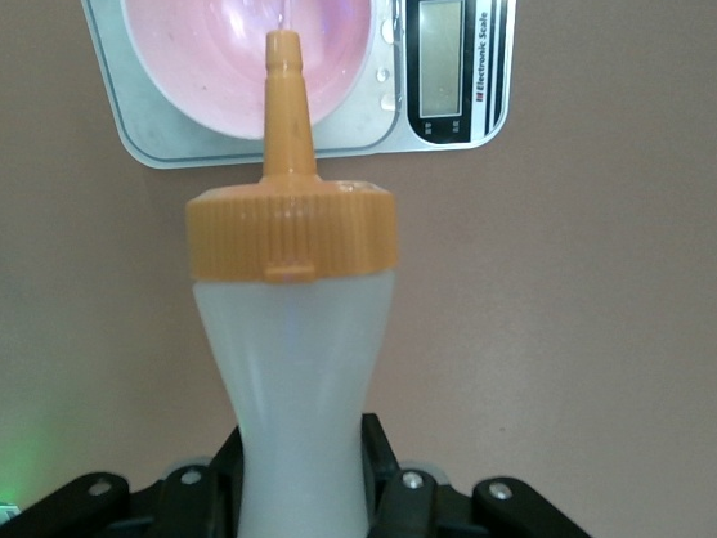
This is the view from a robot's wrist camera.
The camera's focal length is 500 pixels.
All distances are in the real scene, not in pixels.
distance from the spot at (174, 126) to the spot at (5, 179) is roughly 0.138 meters
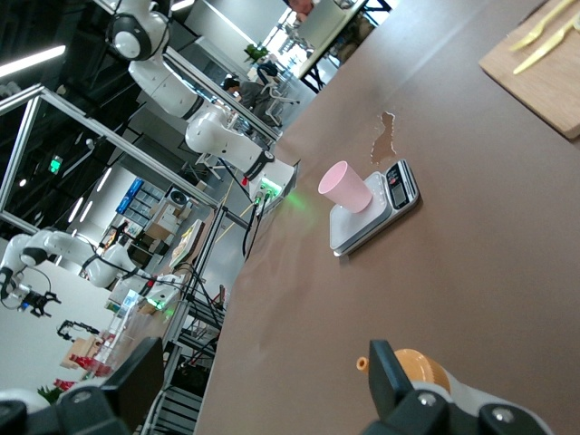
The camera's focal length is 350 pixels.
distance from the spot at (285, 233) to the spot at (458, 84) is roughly 0.571 meters
